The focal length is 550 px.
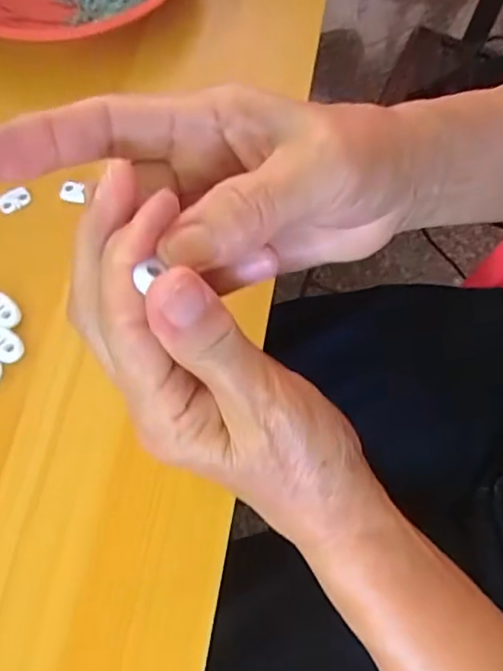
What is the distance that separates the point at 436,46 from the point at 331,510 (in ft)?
2.135

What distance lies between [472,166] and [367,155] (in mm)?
90

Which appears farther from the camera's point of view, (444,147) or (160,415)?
(444,147)

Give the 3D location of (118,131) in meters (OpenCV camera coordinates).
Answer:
(-0.045, -0.069, 0.192)

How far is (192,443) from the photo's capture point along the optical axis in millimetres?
189

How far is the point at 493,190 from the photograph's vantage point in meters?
0.276

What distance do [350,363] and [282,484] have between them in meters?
0.289

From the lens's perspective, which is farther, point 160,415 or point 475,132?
point 475,132

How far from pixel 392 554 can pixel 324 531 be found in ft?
0.099

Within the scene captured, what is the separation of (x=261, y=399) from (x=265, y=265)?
4.8cm

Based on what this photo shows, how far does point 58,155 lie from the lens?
0.187 meters

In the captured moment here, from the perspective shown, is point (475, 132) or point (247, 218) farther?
point (475, 132)

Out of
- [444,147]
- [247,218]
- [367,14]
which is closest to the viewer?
[247,218]

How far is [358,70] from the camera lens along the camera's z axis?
43.10 inches

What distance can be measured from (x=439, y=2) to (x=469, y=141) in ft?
3.951

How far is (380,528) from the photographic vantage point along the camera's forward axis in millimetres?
215

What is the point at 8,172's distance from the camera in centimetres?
18.2

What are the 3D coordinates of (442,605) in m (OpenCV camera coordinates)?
(0.077, 0.109, 0.219)

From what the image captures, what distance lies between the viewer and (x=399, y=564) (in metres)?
0.214

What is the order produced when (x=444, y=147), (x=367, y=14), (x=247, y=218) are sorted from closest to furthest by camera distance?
(x=247, y=218) < (x=444, y=147) < (x=367, y=14)

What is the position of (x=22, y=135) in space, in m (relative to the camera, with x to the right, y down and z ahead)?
(-0.073, -0.064, 0.180)

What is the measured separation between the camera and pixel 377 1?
120.6cm

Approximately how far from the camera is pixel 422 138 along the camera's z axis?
225 mm
